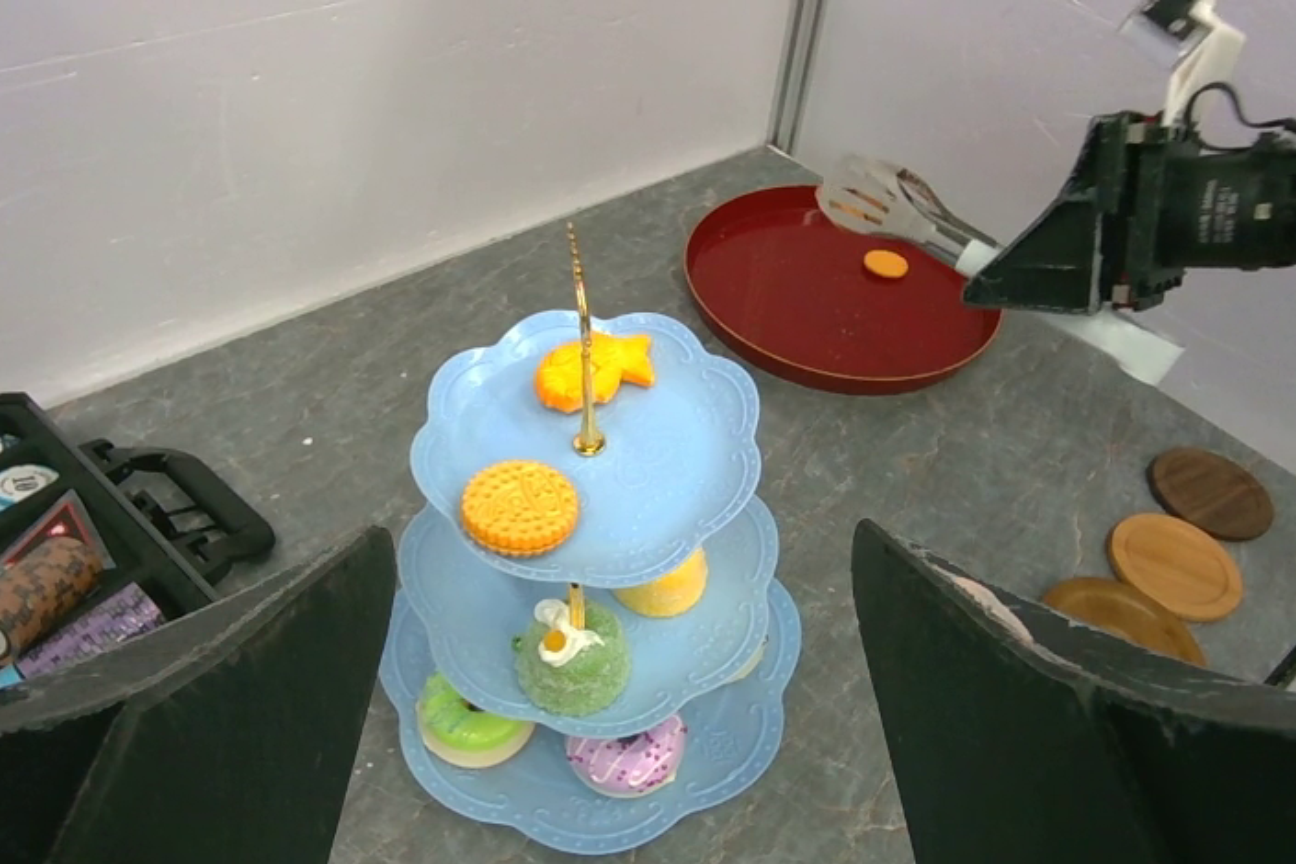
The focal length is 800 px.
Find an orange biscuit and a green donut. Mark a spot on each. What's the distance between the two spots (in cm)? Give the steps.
Orange biscuit: pixel (517, 500), depth: about 32.4 cm
Green donut: pixel (473, 730), depth: about 44.1 cm
Gap in the image plane: about 14.2 cm
Depth gap = 44.1 - 32.4 = 11.7 cm
Total distance = sqrt(gap in the image plane^2 + depth gap^2) = sqrt(14.2^2 + 11.7^2) = 18.4 cm
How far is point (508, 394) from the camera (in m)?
0.365
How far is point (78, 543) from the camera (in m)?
0.470
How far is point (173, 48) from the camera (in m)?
0.561
